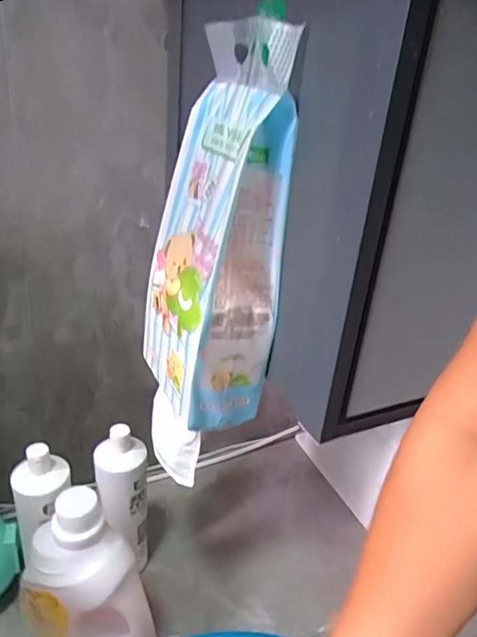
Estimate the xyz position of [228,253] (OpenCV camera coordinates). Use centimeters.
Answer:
(-1.0, -6.2, 48.5)

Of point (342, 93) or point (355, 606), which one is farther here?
point (342, 93)

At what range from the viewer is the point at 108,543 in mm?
602

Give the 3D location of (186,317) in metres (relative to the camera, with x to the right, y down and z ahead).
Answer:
(-0.054, -0.001, 0.528)

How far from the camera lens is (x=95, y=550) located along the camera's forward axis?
0.588 meters

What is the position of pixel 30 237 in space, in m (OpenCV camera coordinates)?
(-0.331, -0.128, 0.808)

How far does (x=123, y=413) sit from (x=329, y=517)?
0.431m

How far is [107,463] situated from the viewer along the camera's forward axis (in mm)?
716

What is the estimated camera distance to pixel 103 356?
87.6cm

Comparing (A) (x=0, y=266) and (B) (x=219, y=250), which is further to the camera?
(A) (x=0, y=266)

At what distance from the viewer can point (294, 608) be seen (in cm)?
79.3

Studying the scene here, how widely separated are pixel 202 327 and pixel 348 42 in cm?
27.8

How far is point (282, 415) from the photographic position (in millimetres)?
1091

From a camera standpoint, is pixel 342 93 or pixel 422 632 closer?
pixel 422 632

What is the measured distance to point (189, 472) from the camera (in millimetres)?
593

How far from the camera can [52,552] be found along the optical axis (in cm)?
59.1

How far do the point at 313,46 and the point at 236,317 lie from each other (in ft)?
0.836

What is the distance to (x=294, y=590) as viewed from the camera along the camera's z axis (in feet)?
2.681

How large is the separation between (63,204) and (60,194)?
2.1 centimetres

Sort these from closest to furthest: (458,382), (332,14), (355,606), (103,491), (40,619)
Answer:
(458,382) → (355,606) → (332,14) → (40,619) → (103,491)

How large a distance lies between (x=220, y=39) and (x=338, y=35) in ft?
0.473

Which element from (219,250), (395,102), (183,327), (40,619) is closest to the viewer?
(395,102)

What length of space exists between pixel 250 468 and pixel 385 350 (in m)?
0.645
